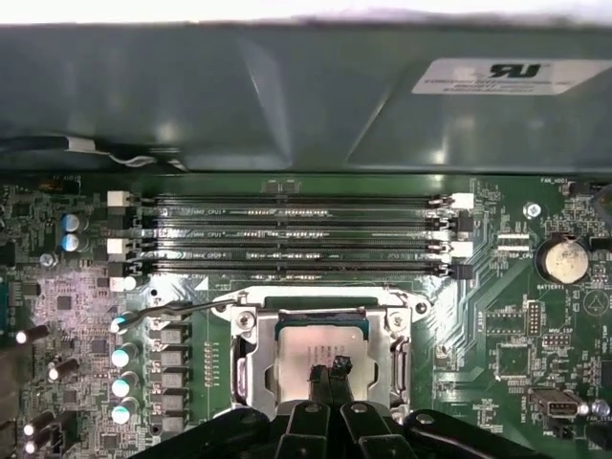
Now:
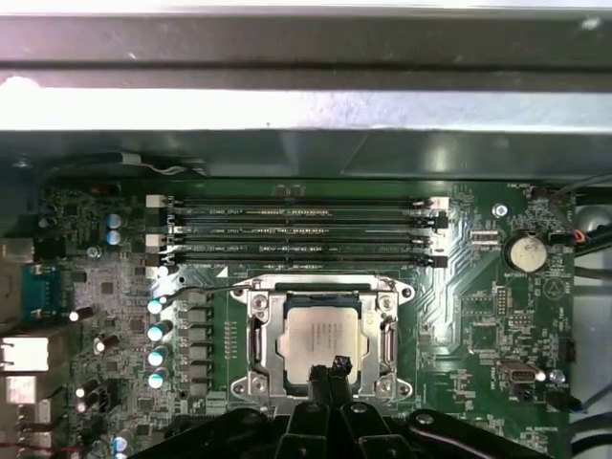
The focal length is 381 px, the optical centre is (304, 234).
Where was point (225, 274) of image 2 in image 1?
[205, 287]
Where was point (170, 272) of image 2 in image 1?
[139, 283]
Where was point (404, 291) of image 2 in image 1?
[419, 306]
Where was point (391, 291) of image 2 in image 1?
[403, 306]
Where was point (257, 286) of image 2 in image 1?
[243, 300]
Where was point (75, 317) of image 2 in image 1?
[22, 338]
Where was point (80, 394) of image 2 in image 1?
[29, 432]
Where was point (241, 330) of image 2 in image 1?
[224, 353]
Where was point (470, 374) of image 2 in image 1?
[497, 404]
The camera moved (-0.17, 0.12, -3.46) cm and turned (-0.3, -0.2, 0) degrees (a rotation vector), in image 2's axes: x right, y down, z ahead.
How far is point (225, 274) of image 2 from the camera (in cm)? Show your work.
In image 1: (205, 287)
Lens distortion: small
Without the rotation = (205, 287) rotated by (0.3, 0.2, 0) degrees = (206, 285)
Shift in x = 206 - 225 = -19 px
Pixels from centre = 206 - 304 = -98 px
Depth = (focal length * move right - pixels from centre * move ahead) / shift = (381 * (-0.17) - (-98) * (-3.46)) / (-19) = (-64.77 - 339.08) / (-19) = -403.85 / (-19) = 21.3 cm
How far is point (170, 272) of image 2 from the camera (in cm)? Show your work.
In image 1: (139, 283)
Lens distortion: small
Without the rotation = (139, 283) rotated by (0.3, 0.2, 0) degrees = (141, 281)
Shift in x = 141 - 170 = -29 px
Pixels from centre = 141 - 304 = -163 px
Depth = (focal length * move right - pixels from centre * move ahead) / shift = (381 * (-0.17) - (-163) * (-3.46)) / (-29) = (-64.77 - 563.98) / (-29) = -628.75 / (-29) = 21.7 cm
